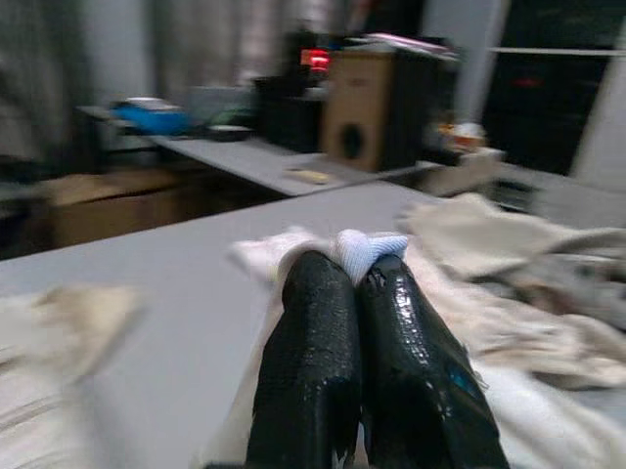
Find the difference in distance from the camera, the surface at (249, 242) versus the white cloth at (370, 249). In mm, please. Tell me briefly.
Depth difference is 546mm.
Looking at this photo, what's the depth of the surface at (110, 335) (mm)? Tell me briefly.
Roughly 393mm.
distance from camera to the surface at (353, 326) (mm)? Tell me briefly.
About 67mm from the camera.
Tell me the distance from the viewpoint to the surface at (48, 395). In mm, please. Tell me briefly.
Approximately 241mm.
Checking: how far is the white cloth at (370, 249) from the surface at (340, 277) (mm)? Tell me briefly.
Estimated: 12mm.
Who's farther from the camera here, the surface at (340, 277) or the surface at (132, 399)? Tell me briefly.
The surface at (132, 399) is further.
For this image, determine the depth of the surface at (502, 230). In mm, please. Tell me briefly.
I'd estimate 612mm.
